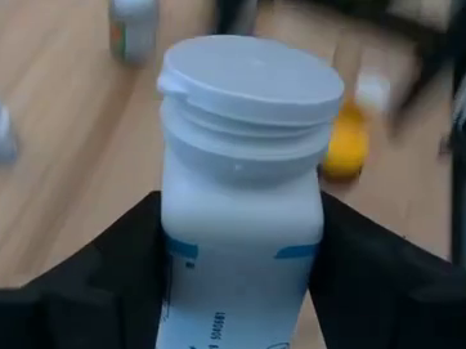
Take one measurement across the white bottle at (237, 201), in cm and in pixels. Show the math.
Physical span ≈ 3.5 cm
Opposite edges: (161, 200), (321, 203)
Span in the image = sqrt((321 - 161)^2 + (203 - 200)^2) = 160 px
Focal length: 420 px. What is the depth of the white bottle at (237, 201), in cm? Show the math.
Depth = focal length * physical span / span in the image = 420 * 3.5 / 160 = 9.2 cm
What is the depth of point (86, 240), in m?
0.457
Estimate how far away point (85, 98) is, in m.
0.543
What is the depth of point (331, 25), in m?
0.690
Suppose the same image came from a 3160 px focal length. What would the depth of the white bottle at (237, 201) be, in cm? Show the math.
Depth = focal length * physical span / span in the image = 3160 * 3.5 / 160 = 69.1 cm
